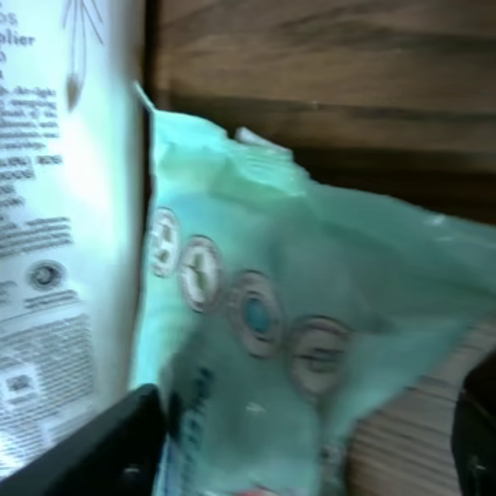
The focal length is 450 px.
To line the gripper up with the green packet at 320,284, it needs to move 2 mm to the right.
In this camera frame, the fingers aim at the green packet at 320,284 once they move up.
